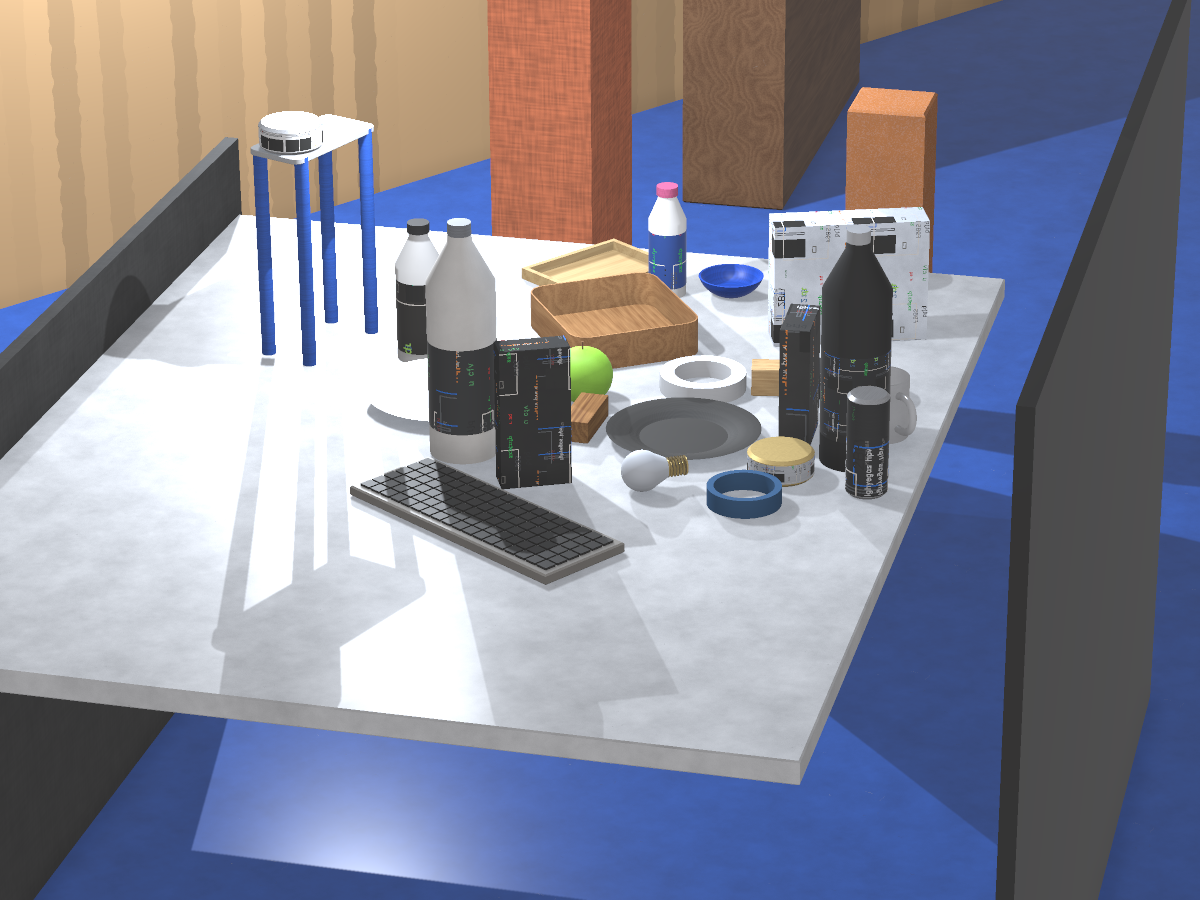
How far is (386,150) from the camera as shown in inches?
296.48

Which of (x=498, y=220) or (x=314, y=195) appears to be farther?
(x=314, y=195)

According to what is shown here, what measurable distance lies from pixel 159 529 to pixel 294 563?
7.81 inches

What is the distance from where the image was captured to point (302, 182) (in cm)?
494.6

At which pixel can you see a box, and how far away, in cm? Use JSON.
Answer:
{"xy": [533, 412], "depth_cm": 465.0}

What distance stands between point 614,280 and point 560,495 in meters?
0.62

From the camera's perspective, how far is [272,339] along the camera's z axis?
5.08 meters

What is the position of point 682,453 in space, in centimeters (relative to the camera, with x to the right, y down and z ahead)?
(10.5, 0.4, 477.1)

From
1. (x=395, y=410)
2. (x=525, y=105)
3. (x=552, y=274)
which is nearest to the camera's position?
(x=395, y=410)

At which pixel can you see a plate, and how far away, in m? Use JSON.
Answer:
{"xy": [684, 427], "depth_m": 4.847}

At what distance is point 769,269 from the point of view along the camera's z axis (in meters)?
5.11

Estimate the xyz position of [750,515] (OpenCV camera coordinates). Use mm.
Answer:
(185, 80, 4599)

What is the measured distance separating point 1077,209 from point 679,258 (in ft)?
7.71

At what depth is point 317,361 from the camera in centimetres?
506.8

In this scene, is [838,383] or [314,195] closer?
[838,383]

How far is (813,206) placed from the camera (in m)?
7.46

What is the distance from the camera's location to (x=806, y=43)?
295.84 inches

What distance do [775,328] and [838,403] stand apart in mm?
420

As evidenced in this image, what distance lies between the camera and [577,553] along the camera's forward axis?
176.33 inches
